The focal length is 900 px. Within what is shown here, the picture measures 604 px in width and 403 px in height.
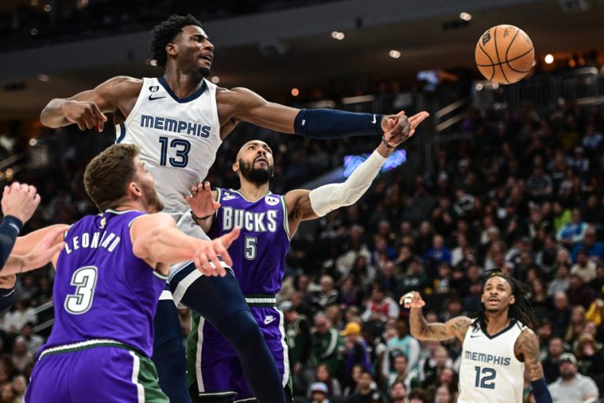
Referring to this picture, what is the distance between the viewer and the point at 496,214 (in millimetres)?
16516

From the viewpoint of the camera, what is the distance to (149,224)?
4.16 metres

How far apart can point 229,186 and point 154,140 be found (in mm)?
16941

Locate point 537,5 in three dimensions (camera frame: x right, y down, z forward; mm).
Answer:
(5286, -4403, 20172)

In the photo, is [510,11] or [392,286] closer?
[392,286]

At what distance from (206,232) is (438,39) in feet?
58.5

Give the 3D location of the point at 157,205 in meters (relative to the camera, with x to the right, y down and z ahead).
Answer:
(-0.75, 0.02, 4.65)

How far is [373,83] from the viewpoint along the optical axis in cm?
2817

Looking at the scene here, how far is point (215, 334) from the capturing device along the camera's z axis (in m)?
6.48

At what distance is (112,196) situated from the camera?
14.6ft

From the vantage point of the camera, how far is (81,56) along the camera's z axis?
84.6 ft

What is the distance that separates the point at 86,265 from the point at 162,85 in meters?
2.11

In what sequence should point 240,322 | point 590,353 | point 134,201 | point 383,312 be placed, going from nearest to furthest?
point 134,201 < point 240,322 < point 590,353 < point 383,312

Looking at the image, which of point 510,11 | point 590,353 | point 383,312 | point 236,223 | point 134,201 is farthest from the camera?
point 510,11

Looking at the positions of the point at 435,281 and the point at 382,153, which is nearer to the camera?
the point at 382,153

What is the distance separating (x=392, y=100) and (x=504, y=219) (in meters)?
7.46

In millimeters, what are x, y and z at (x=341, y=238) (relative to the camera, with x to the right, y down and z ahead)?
(813, 764, 18391)

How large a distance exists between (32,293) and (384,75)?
13.4m

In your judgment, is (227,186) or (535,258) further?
(227,186)

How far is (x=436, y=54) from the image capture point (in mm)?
25078

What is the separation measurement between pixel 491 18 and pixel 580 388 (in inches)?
480

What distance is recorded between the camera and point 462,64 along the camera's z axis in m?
26.3

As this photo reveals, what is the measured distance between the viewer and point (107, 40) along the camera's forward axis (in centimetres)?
2533
